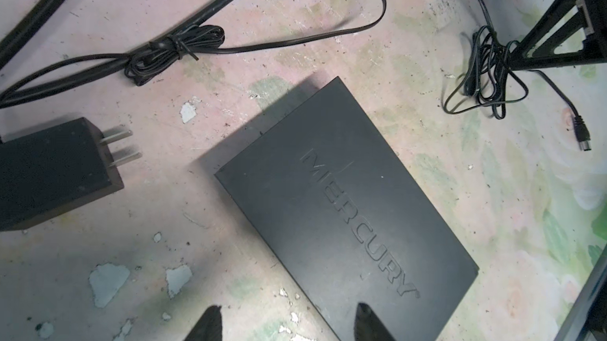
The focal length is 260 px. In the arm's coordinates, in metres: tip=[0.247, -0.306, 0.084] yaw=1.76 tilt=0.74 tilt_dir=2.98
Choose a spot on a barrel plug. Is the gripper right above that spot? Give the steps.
Barrel plug: at (582, 141)
Going straight down, the gripper lands at: (247, 275)
Offset right in the image ≈ 0.359 m
Offset up in the image ≈ 0.108 m
Image right, in the arm's axes = (cos(yaw), sin(yaw)) = (cos(1.76), sin(1.76)) = (-0.188, 0.982)
Image up, in the arm's axes = (-sin(yaw), cos(yaw)) = (-0.982, -0.188)
Move = offset right * image right + offset up * image up = 0.359 * (-0.188, 0.982) + 0.108 * (-0.982, -0.188) = (-0.174, 0.332) m
Goal = tip + move = (0.247, -0.306) + (-0.174, 0.332) = (0.073, 0.026) m
Length of the move = sqrt((-0.174)^2 + 0.332^2) = 0.375 m
Lined up (within 0.02 m)? 0.375 >= 0.02, so no
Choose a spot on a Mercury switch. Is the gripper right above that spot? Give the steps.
Mercury switch: at (343, 224)
Going straight down, the gripper lands at: (247, 275)
Offset right in the image ≈ 0.056 m
Offset up in the image ≈ 0.028 m
Image right, in the arm's axes = (cos(yaw), sin(yaw)) = (cos(1.76), sin(1.76)) = (-0.188, 0.982)
Image up, in the arm's axes = (-sin(yaw), cos(yaw)) = (-0.982, -0.188)
Move = offset right * image right + offset up * image up = 0.056 * (-0.188, 0.982) + 0.028 * (-0.982, -0.188) = (-0.038, 0.050) m
Goal = tip + move = (0.247, -0.306) + (-0.038, 0.050) = (0.209, -0.256) m
Length of the move = sqrt((-0.038)^2 + 0.050^2) = 0.063 m
Lined up (within 0.02 m)? 0.063 >= 0.02, so no
